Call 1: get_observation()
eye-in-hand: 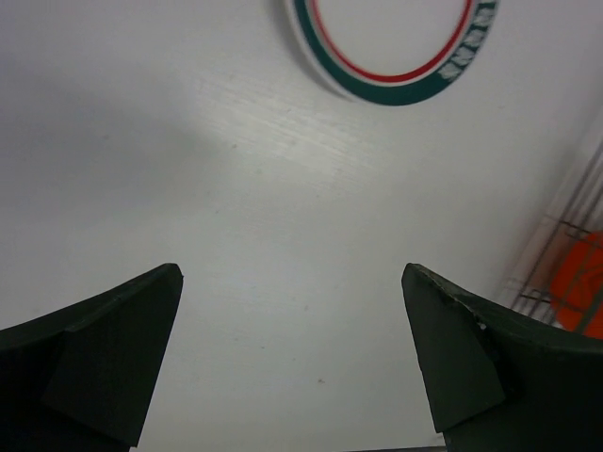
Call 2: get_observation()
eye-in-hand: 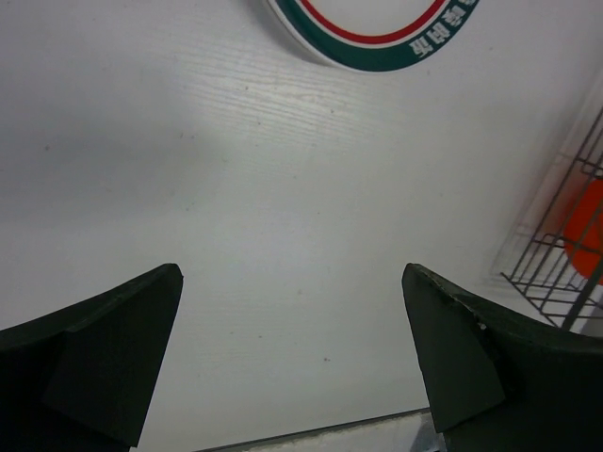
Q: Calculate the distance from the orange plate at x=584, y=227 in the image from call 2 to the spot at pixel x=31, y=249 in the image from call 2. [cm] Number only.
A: 57.3
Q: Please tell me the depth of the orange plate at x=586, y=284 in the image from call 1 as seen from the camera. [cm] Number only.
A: 45.4
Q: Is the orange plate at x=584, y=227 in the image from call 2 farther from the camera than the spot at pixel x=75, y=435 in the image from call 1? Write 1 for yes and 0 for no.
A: 1
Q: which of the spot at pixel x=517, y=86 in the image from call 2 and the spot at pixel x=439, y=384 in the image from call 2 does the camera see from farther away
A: spot at pixel x=517, y=86 in the image from call 2
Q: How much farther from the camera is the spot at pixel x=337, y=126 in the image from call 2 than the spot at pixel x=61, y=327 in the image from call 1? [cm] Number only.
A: 22.8
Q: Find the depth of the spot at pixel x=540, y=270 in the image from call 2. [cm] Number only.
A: 50.5
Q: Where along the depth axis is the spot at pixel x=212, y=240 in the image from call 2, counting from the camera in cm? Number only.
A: 31.1
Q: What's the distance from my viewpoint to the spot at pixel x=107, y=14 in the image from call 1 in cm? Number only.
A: 24.7
